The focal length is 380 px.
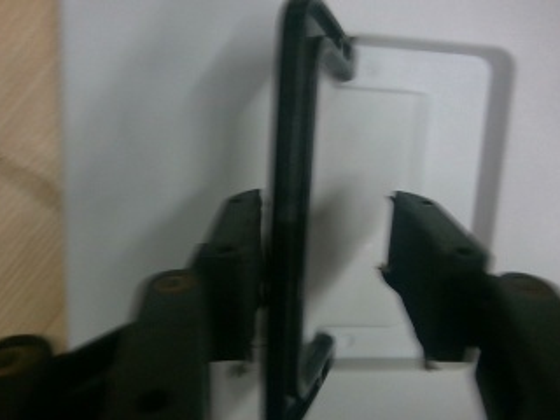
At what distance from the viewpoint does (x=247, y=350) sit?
77 mm

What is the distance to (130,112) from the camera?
0.123m

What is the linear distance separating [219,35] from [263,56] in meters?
0.015

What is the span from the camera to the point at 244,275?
0.241ft

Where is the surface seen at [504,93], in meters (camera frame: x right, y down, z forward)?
(0.077, -0.040, 0.126)

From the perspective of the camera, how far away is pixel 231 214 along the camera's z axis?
9.1 cm

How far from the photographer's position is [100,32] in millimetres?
120

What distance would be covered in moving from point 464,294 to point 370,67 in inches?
3.26

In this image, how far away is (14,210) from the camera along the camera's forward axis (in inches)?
5.82

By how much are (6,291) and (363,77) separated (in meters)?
0.158

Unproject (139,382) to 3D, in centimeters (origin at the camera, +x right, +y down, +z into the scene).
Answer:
(-1.9, 2.3, 5.1)

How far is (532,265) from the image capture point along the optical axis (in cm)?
13.4

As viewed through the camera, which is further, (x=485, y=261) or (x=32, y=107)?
(x=32, y=107)

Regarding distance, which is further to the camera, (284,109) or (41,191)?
(41,191)

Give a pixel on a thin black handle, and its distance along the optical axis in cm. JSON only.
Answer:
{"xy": [294, 210], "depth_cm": 8.0}

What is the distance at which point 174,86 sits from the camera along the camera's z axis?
0.401 feet

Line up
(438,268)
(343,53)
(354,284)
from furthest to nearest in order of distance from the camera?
1. (354,284)
2. (343,53)
3. (438,268)

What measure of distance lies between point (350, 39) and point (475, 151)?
0.190 ft
